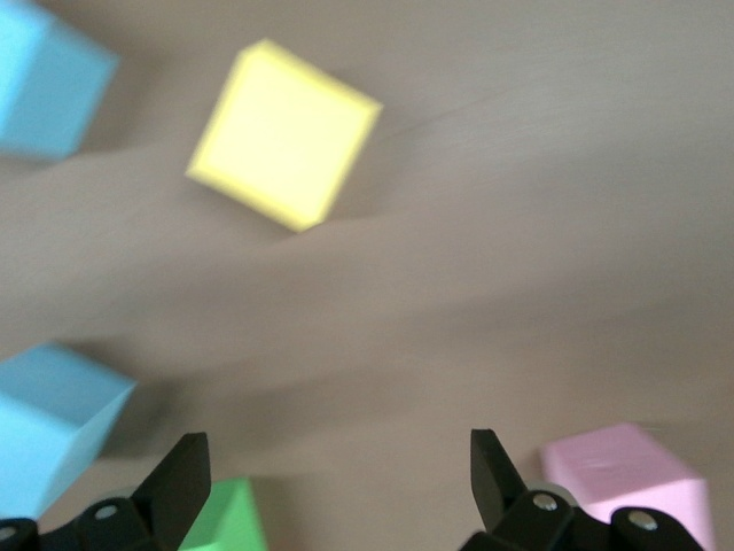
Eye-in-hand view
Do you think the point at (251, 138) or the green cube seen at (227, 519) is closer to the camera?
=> The point at (251, 138).
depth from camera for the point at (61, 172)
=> 25 cm.
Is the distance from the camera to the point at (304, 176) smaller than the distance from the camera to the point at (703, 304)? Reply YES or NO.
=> YES.
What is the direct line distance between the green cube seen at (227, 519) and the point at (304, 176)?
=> 20 cm.
